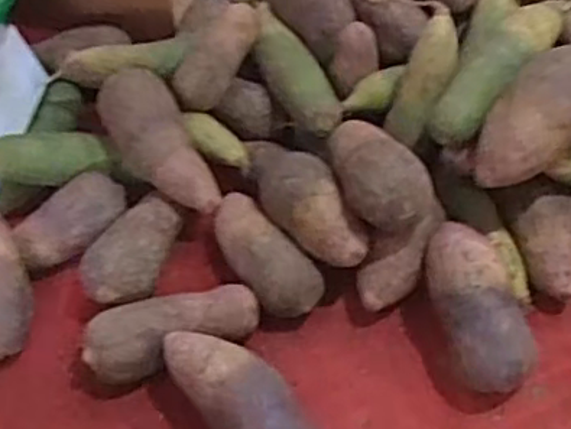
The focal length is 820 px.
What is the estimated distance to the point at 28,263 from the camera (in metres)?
0.83

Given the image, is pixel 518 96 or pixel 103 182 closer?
pixel 518 96

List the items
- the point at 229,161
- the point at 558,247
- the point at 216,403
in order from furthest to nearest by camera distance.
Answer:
the point at 229,161
the point at 558,247
the point at 216,403

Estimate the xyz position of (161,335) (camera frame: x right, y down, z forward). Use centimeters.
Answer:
(-11.4, 11.2, 74.9)

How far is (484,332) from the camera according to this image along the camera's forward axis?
2.451 ft

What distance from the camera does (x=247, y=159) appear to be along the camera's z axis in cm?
88.9

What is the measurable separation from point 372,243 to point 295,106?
174 millimetres

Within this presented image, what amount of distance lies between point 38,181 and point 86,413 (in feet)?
0.86

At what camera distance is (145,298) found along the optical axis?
0.78 metres

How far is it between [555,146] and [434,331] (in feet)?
0.75

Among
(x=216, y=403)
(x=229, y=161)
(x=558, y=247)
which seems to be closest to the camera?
(x=216, y=403)

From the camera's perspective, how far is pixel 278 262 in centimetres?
79.2

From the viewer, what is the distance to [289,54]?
895mm

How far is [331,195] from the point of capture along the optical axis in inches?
31.26

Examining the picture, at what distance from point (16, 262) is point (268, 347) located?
0.861ft

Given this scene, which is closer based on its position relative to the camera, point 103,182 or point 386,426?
point 386,426

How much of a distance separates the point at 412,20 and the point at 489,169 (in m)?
0.24

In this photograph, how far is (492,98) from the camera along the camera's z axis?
0.77m

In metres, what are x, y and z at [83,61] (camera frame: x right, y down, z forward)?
(-0.225, -0.170, 0.898)

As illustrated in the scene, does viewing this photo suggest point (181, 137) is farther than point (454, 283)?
Yes

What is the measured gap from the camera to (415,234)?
30.76 inches

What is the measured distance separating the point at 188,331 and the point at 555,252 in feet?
1.18

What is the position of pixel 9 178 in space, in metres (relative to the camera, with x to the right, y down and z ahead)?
(-0.299, -0.039, 0.874)
